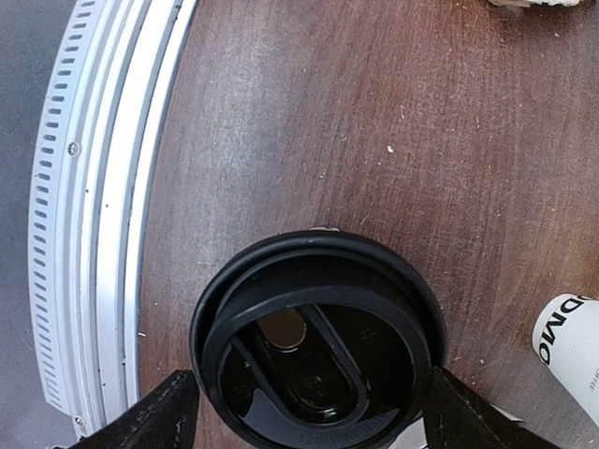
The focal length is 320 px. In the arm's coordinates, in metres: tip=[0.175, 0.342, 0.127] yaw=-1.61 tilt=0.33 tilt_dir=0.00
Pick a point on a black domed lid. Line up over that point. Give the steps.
Black domed lid: pixel (314, 341)
Going straight down, the gripper lands at: (309, 387)
Gap right in the image ~ 0.002 m
Gap up in the image ~ 0.018 m
Image right, in the arm's axes = (cos(yaw), sin(yaw)) = (cos(-1.61), sin(-1.61)) = (-0.039, -0.999)
Image up, in the arm's axes = (-sin(yaw), cos(yaw)) = (0.999, -0.039)
Move = gap right * image right + gap up * image up = 0.002 * (-0.039, -0.999) + 0.018 * (0.999, -0.039) = (0.018, -0.003) m
New position = tip + move = (0.175, 0.342) + (0.018, -0.003) = (0.193, 0.339) m
Distance to move = sqrt(0.018**2 + (-0.003)**2) = 0.018 m
Already lined up (within 0.02 m)? 0.018 < 0.02, so yes
